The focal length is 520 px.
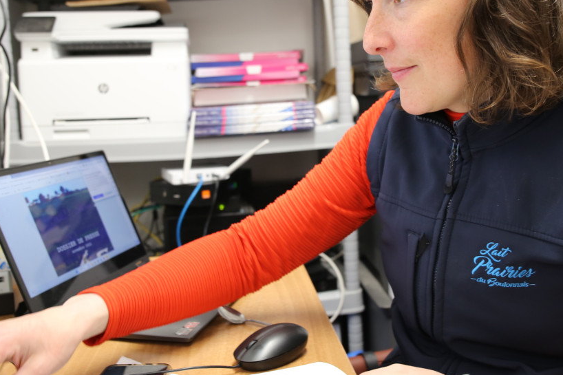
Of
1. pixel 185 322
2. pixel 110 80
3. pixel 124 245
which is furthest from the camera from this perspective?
pixel 110 80

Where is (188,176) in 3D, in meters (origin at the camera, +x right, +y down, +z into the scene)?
(-0.23, -0.03, 1.33)

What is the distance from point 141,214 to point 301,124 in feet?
2.19

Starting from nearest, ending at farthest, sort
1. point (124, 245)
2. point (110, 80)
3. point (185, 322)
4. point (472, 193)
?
point (472, 193) → point (185, 322) → point (124, 245) → point (110, 80)

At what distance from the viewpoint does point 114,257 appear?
3.20ft

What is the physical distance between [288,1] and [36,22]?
815mm

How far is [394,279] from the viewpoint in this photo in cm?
80

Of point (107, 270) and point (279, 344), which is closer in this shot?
point (279, 344)

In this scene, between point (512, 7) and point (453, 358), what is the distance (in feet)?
1.55

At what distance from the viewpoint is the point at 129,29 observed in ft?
4.42

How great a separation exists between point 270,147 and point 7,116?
2.10 feet

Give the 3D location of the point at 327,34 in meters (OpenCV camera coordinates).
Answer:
(0.16, -0.53, 1.80)

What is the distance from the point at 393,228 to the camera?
0.77m

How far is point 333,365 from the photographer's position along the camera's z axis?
63 centimetres

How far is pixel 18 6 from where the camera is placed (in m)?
1.59

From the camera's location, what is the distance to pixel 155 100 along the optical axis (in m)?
1.32

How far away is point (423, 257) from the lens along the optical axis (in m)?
0.71

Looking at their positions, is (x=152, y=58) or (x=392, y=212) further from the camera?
(x=152, y=58)

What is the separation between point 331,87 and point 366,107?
0.43ft

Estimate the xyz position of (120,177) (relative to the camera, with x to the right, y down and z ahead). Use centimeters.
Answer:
(-54, -4, 179)

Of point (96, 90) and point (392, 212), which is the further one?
point (96, 90)

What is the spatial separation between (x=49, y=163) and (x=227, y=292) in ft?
1.21

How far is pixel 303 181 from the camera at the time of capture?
92 centimetres
